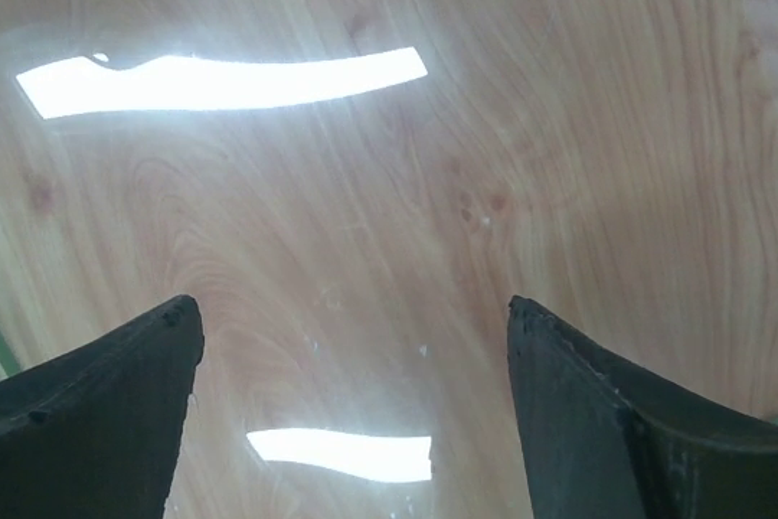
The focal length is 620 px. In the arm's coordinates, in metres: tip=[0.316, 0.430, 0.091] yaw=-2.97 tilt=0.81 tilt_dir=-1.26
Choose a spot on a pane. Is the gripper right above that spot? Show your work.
Pane: at (345, 113)
Where the gripper would land: (387, 274)
Gap right in the image ≈ -0.014 m
Gap up in the image ≈ 0.057 m
Image right, in the arm's axes = (cos(yaw), sin(yaw)) = (cos(-2.97), sin(-2.97)) = (-0.985, -0.171)
Image up, in the arm's axes = (-sin(yaw), cos(yaw)) = (0.171, -0.985)
Move = gap right × image right + gap up × image up = -0.014 × (-0.985, -0.171) + 0.057 × (0.171, -0.985) = (0.024, -0.054) m
Goal = tip + move = (0.316, 0.430) + (0.024, -0.054) = (0.340, 0.376) m
Length of the move = √(0.024² + (-0.054)²) = 0.059 m
Lined up (within 0.02 m)? 0.059 ≥ 0.02, so no
